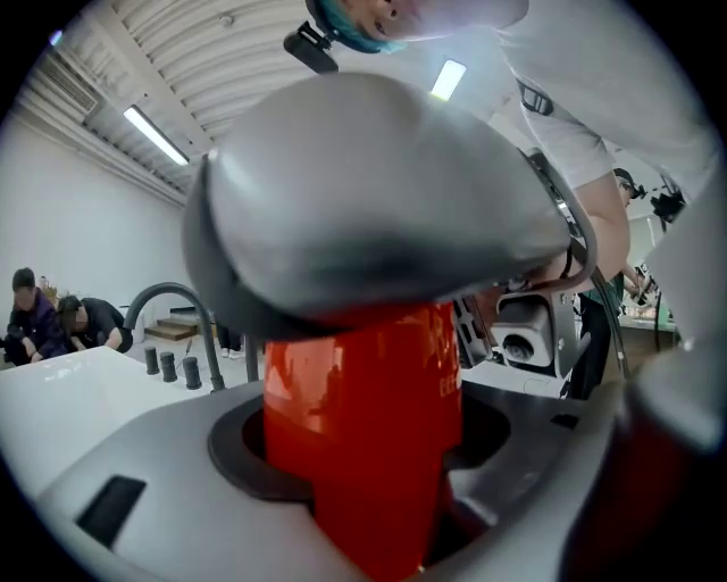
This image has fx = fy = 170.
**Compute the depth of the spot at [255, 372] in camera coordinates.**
36.0 cm

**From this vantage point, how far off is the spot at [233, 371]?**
148.9 cm

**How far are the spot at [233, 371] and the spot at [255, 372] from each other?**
171.3 cm

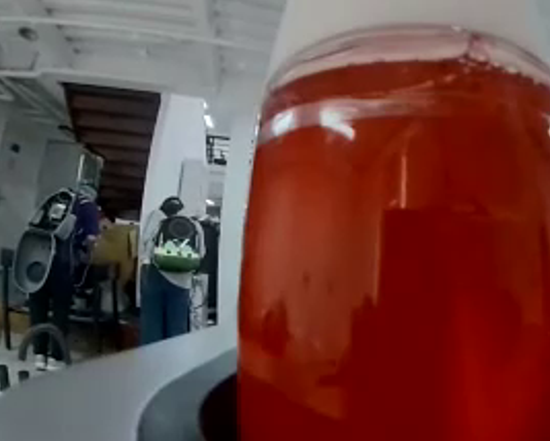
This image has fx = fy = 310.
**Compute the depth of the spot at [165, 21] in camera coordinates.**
261.9 cm

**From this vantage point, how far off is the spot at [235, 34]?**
268.0 cm

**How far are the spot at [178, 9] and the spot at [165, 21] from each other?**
25.7 cm

